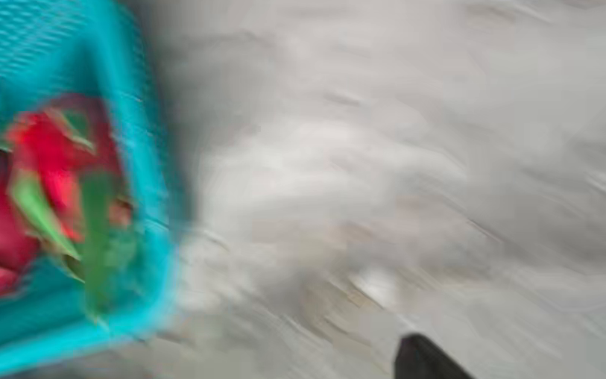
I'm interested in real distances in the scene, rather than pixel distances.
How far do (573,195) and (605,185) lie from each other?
1.5 cm

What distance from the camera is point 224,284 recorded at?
389mm

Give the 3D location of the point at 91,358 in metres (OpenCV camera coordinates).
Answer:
(-0.181, 0.135, 0.426)

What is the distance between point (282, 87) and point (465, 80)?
115 mm

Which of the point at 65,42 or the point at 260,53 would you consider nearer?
the point at 260,53

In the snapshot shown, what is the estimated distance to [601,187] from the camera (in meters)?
0.327

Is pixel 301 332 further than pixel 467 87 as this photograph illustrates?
Yes

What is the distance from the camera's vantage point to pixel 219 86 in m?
0.382

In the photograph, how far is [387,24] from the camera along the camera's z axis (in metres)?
0.349

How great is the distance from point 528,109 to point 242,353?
23.7cm

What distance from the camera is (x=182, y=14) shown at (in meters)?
0.388

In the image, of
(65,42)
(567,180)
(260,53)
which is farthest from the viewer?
(65,42)

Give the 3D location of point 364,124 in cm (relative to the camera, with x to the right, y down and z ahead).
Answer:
(3.7, -4.2, 35.6)

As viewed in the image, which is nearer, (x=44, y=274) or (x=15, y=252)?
(x=15, y=252)

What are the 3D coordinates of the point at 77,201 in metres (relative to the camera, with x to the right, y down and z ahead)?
(-0.141, 0.009, 0.299)

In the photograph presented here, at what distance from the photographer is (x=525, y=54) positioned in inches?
13.03

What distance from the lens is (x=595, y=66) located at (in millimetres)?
324

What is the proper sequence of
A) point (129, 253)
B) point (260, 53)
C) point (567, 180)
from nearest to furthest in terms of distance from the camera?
point (129, 253), point (567, 180), point (260, 53)

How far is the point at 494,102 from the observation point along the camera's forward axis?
337mm

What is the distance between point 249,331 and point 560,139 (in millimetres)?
224

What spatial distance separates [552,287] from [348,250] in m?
0.107

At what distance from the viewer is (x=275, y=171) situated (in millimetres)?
374

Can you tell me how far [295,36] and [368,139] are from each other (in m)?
0.084
